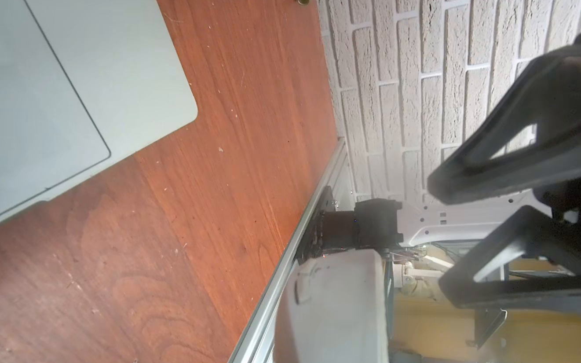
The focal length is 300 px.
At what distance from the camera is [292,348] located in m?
0.072

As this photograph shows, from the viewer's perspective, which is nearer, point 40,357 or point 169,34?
point 40,357

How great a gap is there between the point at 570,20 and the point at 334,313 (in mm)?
714

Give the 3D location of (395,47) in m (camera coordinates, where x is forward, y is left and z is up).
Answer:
(0.619, -0.222, 0.259)

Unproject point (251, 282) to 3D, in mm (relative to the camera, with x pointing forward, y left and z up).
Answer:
(315, 39, -101)

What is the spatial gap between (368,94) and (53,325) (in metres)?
0.652

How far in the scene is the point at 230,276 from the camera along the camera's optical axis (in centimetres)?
28.4

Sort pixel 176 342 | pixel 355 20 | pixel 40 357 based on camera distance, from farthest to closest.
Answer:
pixel 355 20 → pixel 176 342 → pixel 40 357

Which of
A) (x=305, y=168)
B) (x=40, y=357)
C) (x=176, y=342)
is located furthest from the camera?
(x=305, y=168)

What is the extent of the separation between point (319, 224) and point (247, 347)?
0.774 ft

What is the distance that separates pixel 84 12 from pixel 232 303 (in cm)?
22.3

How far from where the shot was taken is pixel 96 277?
0.177m

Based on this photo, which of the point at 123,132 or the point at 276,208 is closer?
the point at 123,132

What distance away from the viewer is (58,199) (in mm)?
166

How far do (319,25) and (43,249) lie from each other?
0.574 m

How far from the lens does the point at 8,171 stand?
0.147m

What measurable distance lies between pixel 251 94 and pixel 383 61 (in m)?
0.408

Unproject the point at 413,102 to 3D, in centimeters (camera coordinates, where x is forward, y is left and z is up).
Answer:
(65.2, -27.9, 16.5)

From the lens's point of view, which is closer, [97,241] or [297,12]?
[97,241]

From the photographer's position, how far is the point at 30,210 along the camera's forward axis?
0.153 metres

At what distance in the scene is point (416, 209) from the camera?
1.412 feet

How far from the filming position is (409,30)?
596 mm

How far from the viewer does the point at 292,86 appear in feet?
1.518
